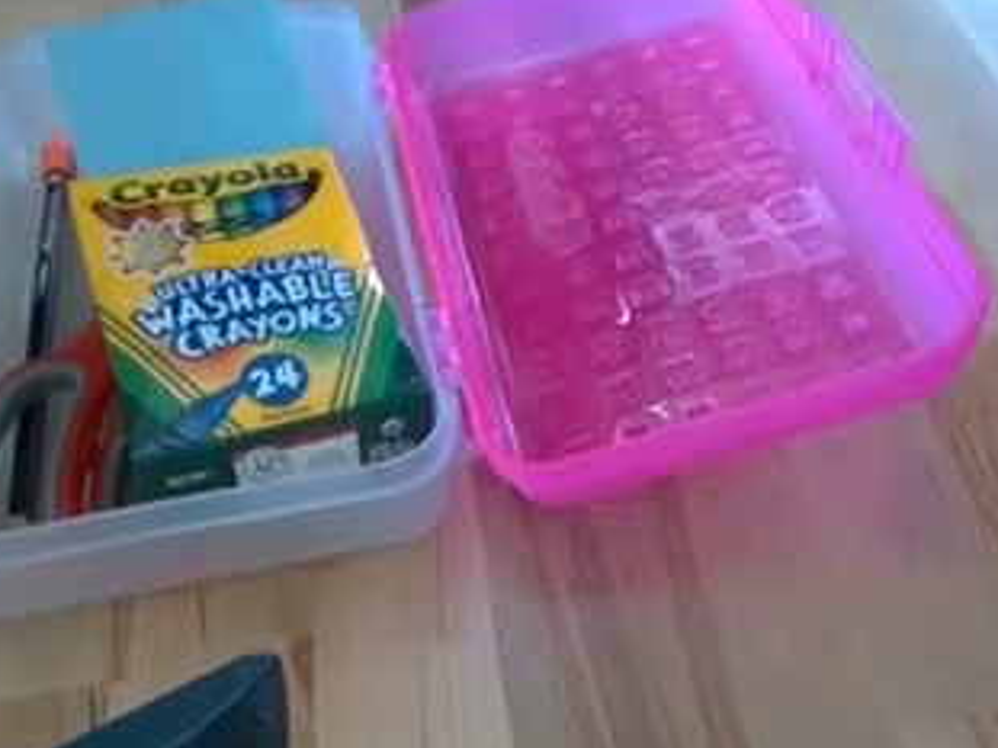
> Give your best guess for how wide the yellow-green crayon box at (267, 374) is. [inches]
I'd say 2.7 inches.
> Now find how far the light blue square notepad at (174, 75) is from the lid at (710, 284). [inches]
Roughly 6.7 inches in a straight line.
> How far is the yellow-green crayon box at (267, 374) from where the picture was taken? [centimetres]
Looks like 25.2 centimetres.
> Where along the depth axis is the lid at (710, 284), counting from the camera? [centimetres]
Estimated at 32.4 centimetres.
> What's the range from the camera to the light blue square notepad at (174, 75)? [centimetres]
Roughly 30.6 centimetres from the viewpoint.
